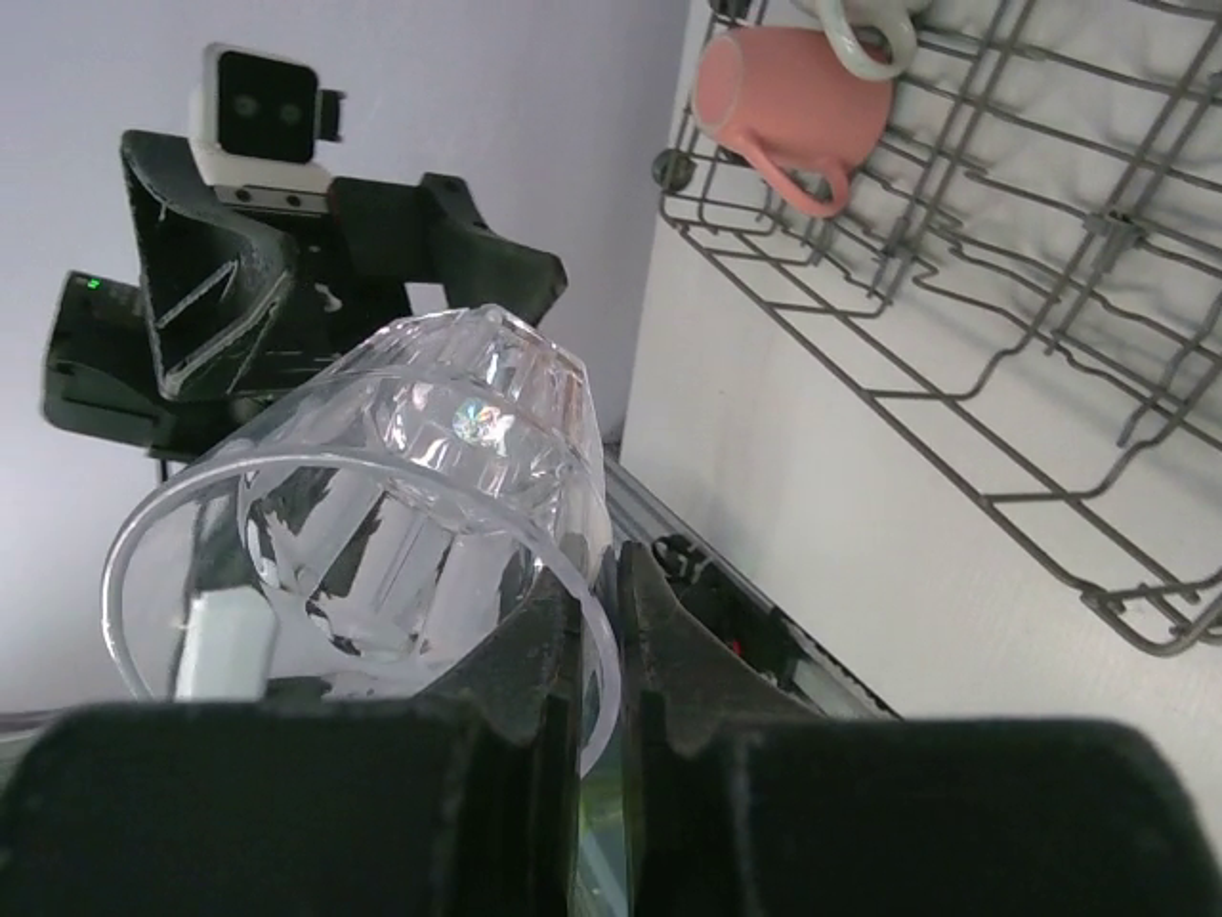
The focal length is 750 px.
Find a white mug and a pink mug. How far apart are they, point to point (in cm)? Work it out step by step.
White mug: pixel (846, 42), depth ≈ 41.0 cm
Pink mug: pixel (774, 96), depth ≈ 43.7 cm
Offset across the image ≈ 3.9 cm
Depth offset = 43.7 − 41.0 = 2.7 cm
Total distance = √(offset across the image² + depth offset²) = √(3.9² + 2.7²) = 4.7 cm
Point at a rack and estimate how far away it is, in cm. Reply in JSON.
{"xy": [1062, 400], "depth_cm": 37.3}
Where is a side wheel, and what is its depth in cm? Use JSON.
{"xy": [673, 163], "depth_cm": 54.9}
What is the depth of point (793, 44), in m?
0.439
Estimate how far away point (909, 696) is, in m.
0.471
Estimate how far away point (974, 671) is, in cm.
42.8
